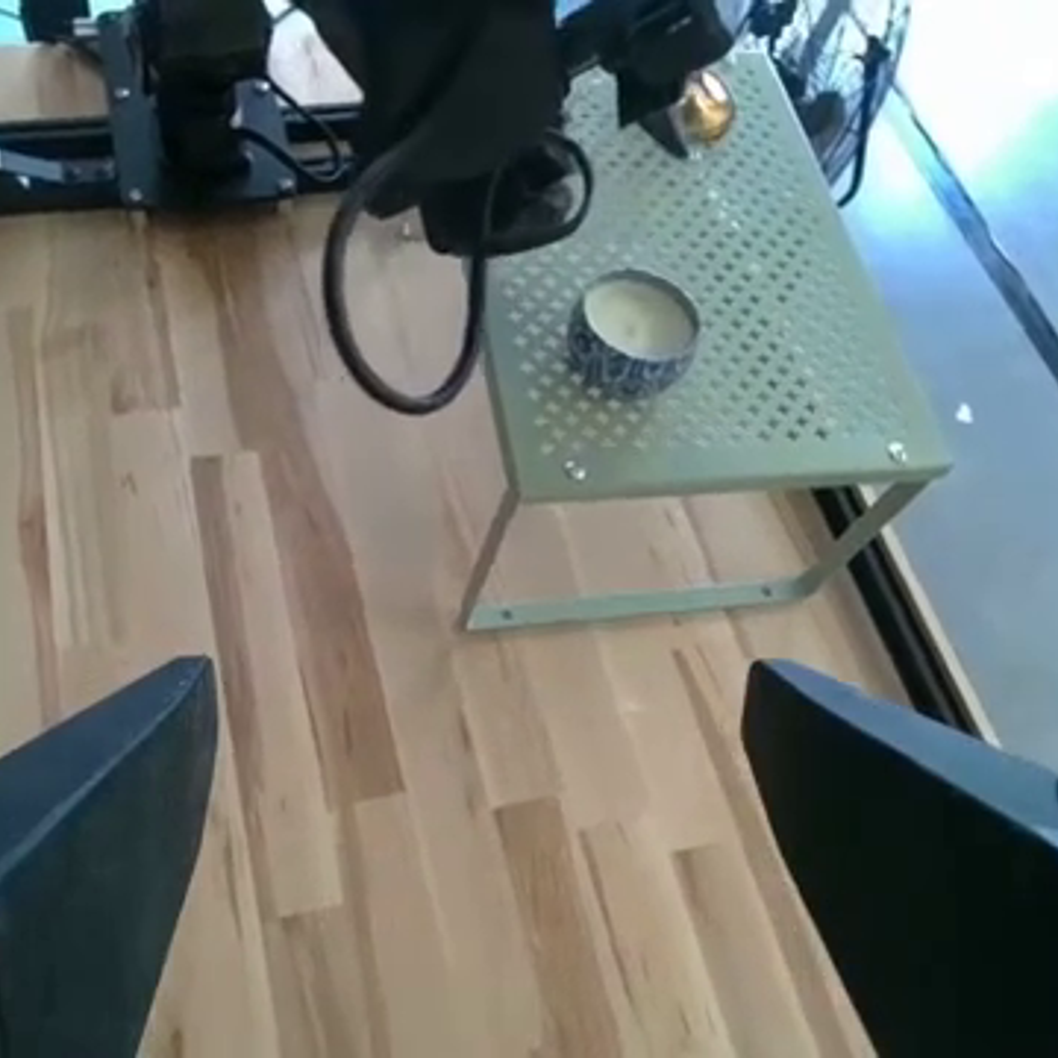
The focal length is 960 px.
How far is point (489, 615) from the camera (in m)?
0.58
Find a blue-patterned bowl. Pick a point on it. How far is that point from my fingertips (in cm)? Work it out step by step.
Where the fingertips would meet: pixel (501, 694), depth ≈ 10.9 cm
Blue-patterned bowl: pixel (630, 368), depth ≈ 45.9 cm
Ahead = object depth - fingertip depth = 45.9 - 10.9 = 35.0 cm
Right of the fingertips ≈ 9.6 cm
Down from the fingertips ≈ -9.7 cm
Total distance = sqrt(ahead^2 + right^2 + down^2) = sqrt(35.0^2 + 9.6^2 + (-9.7)^2) = 37.6 cm
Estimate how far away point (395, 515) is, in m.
0.61
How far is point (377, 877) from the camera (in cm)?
50.3
